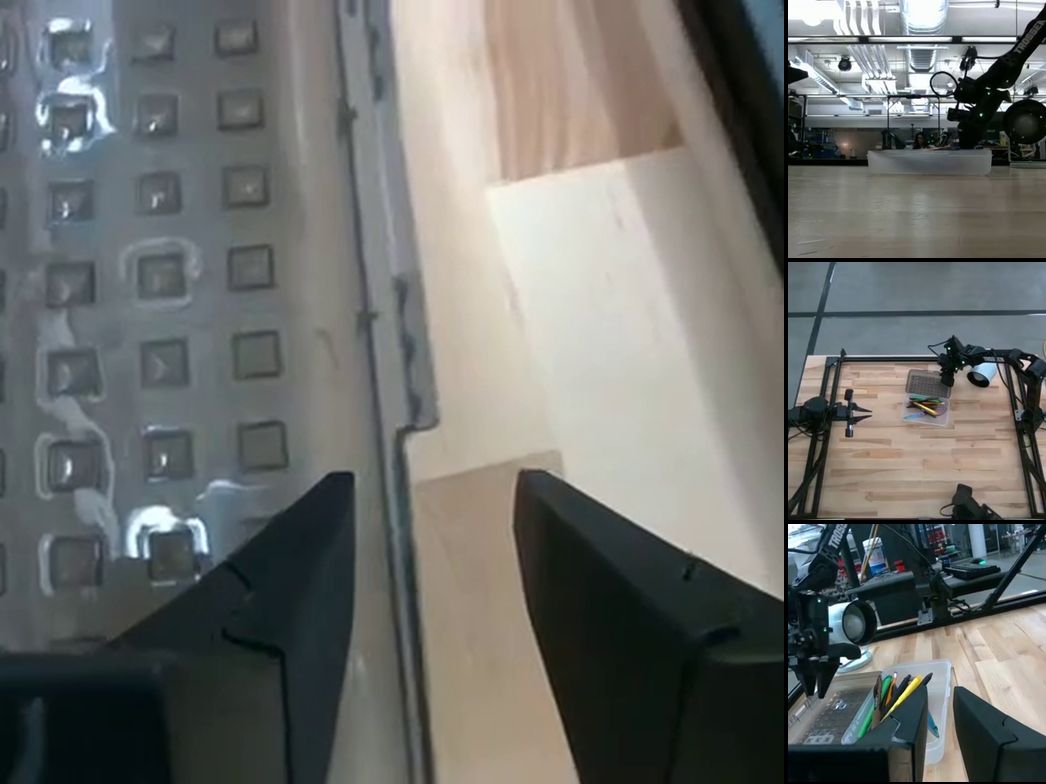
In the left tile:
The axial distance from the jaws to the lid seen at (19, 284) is 3.8 cm.
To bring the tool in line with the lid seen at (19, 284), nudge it left.
